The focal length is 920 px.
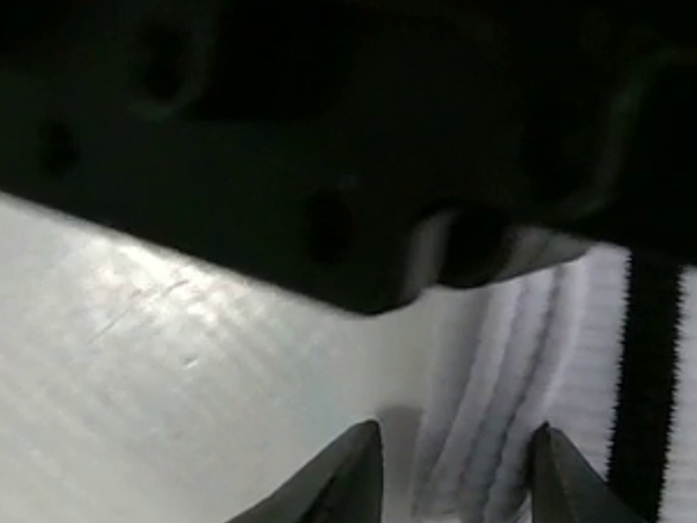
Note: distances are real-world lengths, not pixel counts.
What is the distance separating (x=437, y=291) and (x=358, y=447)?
31 mm

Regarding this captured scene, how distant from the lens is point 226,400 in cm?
15.6

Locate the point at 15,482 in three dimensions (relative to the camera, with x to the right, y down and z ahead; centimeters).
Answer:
(-5.6, 3.8, 16.1)

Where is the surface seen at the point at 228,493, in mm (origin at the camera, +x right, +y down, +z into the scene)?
(-20, 40, 157)

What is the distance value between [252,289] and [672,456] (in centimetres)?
7.5

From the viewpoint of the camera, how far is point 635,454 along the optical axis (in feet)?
0.477

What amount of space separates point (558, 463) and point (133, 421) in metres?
0.075

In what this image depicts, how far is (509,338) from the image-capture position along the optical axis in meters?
0.144

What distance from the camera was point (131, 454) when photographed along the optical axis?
0.158 meters

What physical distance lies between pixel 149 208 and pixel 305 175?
0.012m

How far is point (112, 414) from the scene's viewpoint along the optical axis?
158mm

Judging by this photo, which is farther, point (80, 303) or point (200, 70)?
point (80, 303)

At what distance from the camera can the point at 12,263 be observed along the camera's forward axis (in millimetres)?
158

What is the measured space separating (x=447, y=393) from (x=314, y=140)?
104 millimetres

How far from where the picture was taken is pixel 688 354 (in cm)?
14.4

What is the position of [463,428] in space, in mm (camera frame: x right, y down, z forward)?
(19, 27, 147)

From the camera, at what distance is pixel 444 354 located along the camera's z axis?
14.8 centimetres

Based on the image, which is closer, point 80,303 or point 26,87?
point 26,87

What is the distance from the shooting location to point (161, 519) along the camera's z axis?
15.9 cm

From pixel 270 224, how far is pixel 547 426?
0.097 m
